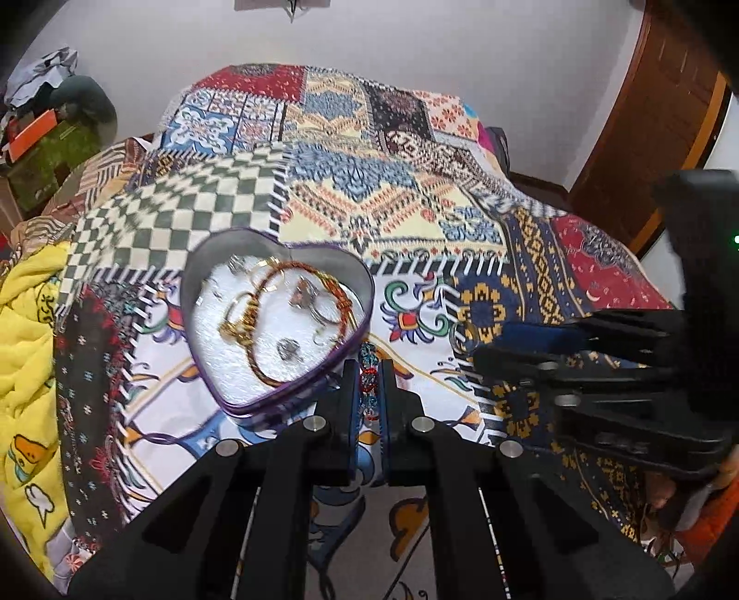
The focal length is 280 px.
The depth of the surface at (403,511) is 10 cm.
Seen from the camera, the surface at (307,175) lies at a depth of 19 cm.
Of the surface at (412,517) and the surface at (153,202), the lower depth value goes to the surface at (412,517).
